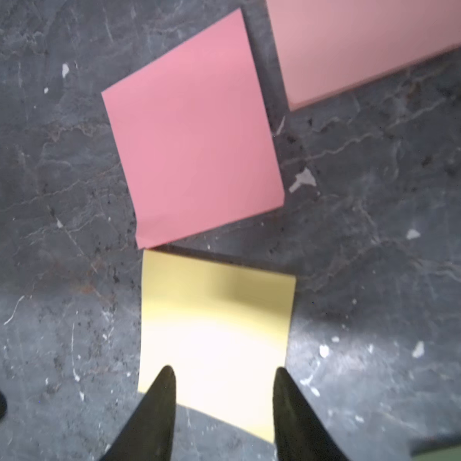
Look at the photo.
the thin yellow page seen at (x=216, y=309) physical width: 8 centimeters.
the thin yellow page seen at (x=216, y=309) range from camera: 13 centimeters.
